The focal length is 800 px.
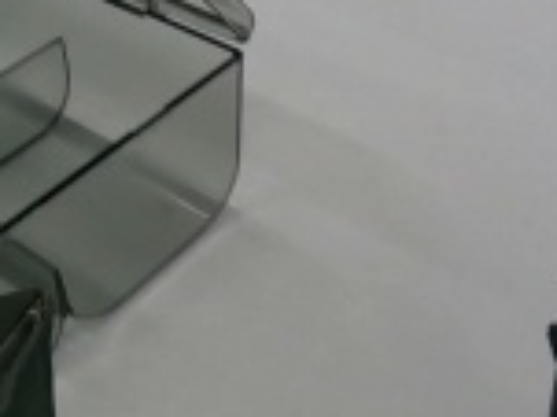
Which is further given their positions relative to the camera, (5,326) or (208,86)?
(208,86)

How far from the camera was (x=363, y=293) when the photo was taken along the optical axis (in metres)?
0.191

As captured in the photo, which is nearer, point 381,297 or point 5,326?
point 5,326

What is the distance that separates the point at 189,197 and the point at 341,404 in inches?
2.35

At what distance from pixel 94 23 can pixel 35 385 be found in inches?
5.61

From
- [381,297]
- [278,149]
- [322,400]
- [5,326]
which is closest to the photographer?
[5,326]

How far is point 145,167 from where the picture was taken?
0.552 ft

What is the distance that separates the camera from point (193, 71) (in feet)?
0.632

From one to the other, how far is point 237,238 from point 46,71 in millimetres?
72

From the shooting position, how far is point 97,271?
0.566 feet

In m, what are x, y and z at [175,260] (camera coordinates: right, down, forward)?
(-0.026, 0.013, 0.197)

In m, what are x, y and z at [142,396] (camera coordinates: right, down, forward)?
(-0.030, 0.041, 0.168)

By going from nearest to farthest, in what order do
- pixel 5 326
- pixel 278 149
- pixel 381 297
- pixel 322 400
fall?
pixel 5 326, pixel 322 400, pixel 381 297, pixel 278 149

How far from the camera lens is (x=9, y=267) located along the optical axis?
147 millimetres

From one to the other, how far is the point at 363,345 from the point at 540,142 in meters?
0.090

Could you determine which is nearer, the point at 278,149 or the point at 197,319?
the point at 197,319

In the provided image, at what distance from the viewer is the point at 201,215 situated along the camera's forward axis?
0.198 metres

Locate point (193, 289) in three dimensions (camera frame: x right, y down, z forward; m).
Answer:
(-0.020, 0.020, 0.190)

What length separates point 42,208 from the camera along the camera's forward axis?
14.7 centimetres

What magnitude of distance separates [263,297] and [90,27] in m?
0.083

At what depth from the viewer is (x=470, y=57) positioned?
26.3cm

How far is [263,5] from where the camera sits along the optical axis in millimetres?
283

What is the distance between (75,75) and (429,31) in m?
0.119
